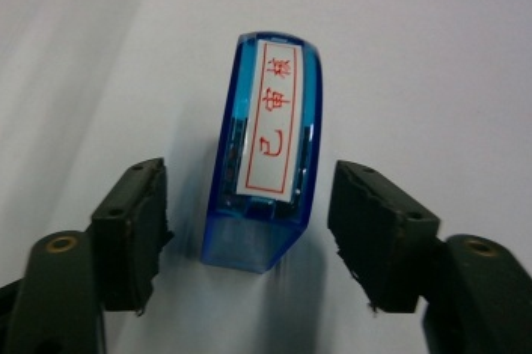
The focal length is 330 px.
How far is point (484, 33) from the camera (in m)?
0.160
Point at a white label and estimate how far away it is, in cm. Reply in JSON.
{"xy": [270, 146], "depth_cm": 6.1}
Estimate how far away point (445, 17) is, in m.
0.164
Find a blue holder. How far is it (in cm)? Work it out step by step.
Position in the image: (264, 181)
Endpoints: (219, 144), (316, 160)
Span in the image = √((316 - 219)² + (160 - 144)²) = 98 px
Physical span ≈ 1.9 cm
Distance = focal length · physical span / span in the image = 330 · 1.9 / 98 = 6.4 cm
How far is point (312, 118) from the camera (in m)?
0.064
